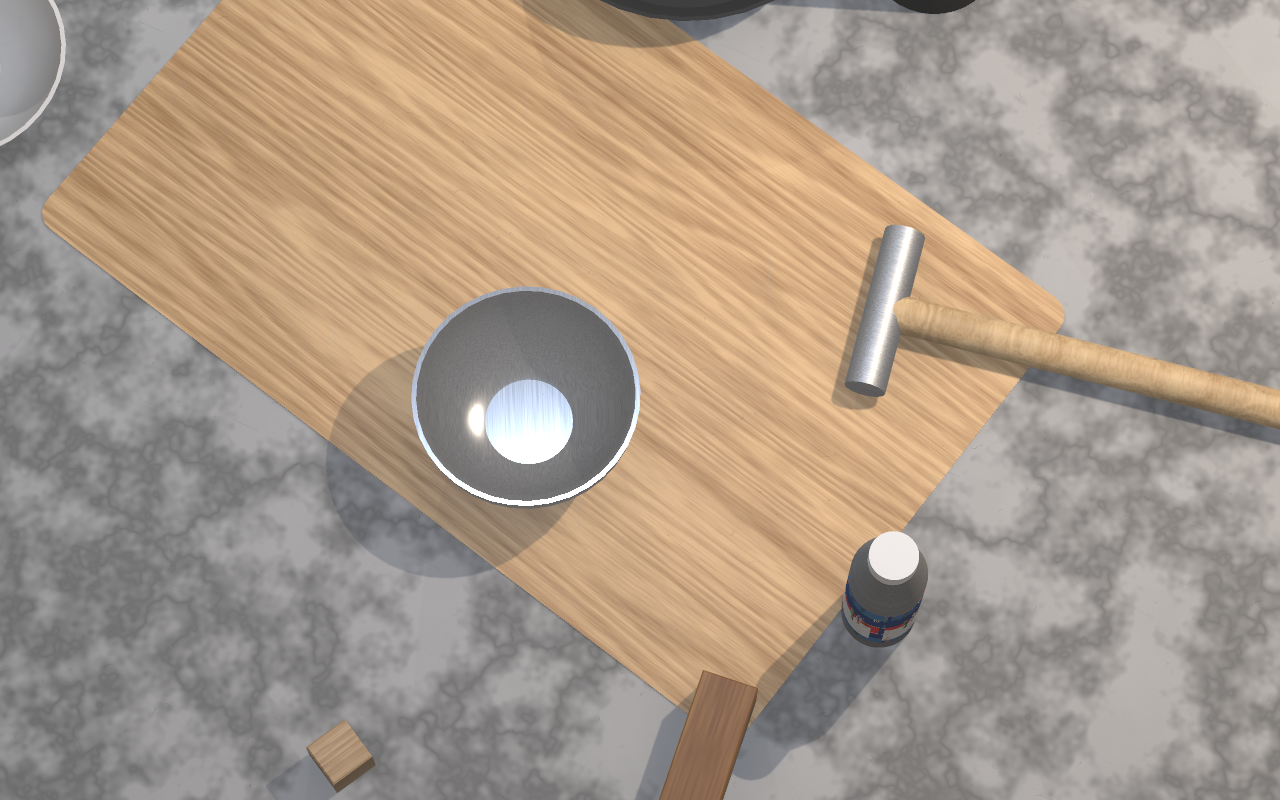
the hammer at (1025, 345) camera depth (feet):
7.3
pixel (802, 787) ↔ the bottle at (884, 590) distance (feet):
0.5
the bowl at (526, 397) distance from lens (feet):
7.4
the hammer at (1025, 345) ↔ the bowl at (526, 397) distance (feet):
1.1
